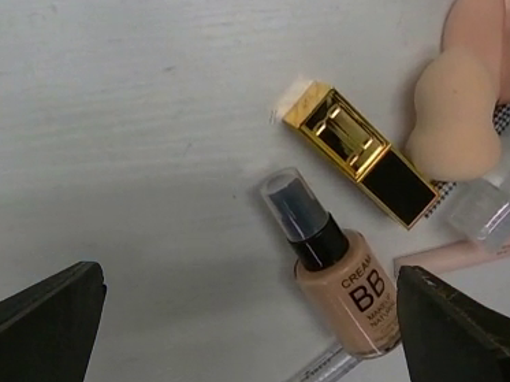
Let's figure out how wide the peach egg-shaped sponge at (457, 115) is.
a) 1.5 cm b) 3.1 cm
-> b
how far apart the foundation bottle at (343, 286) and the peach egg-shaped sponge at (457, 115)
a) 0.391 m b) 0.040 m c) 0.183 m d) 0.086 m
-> d
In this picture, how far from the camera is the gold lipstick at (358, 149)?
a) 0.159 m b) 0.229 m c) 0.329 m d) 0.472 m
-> b
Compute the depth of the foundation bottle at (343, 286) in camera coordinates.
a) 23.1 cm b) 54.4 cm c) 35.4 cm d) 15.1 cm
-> a
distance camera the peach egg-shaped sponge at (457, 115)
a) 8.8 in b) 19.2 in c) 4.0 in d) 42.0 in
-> a
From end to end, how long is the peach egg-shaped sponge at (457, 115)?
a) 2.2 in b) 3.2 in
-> a
